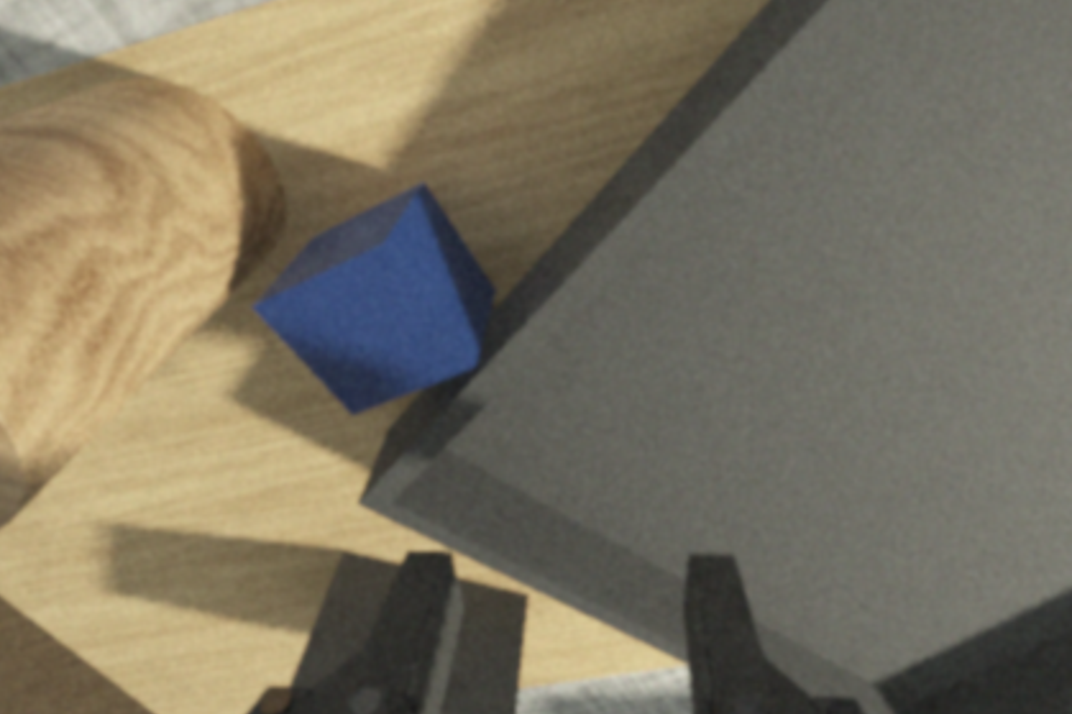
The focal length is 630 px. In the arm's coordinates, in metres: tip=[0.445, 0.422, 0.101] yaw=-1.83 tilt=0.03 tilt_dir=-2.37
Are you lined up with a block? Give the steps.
Block: at (382, 303)
Where the gripper would land: (579, 413)
Error right in the picture ≈ -0.037 m
Error up in the picture ≈ 0.056 m
Picture right, in the arm's axes = (cos(yaw), sin(yaw)) = (cos(-1.83), sin(-1.83)) = (-0.256, -0.967)
Picture up, in the arm's axes = (-sin(yaw), cos(yaw)) = (0.967, -0.256)
Move = error right × picture right + error up × picture up = -0.037 × (-0.256, -0.967) + 0.056 × (0.967, -0.256) = (0.064, 0.021) m
New position = tip + move = (0.445, 0.422) + (0.064, 0.021) = (0.509, 0.443) m
Distance to move = √(0.064² + 0.021²) = 0.067 m
Lined up (within 0.02 m)? 0.067 ≥ 0.02, so no
